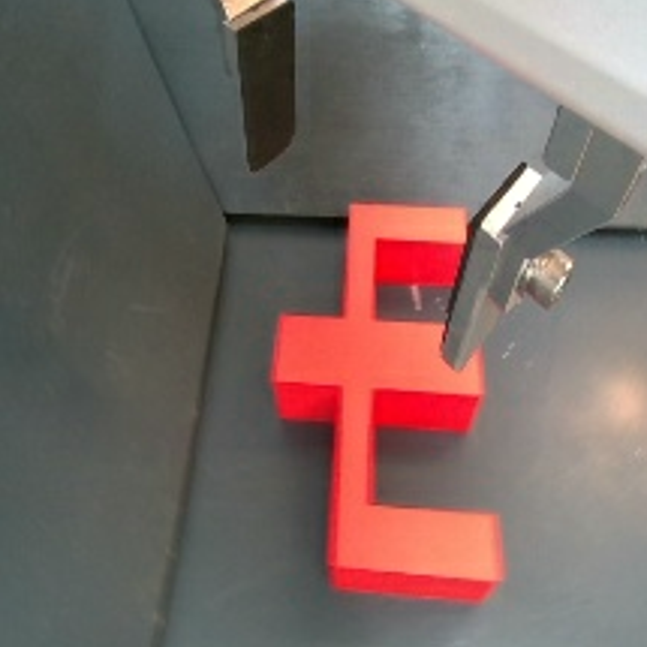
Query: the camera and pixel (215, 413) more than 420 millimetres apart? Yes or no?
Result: no
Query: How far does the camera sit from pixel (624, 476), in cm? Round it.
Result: It's 23 centimetres away.
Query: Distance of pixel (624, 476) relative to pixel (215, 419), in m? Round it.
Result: Estimated: 0.21 metres.
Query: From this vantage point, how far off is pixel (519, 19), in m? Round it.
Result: It's 0.06 metres away.
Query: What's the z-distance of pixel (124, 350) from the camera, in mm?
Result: Approximately 225 millimetres.
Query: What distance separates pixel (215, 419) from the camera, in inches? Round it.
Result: That's 10 inches.
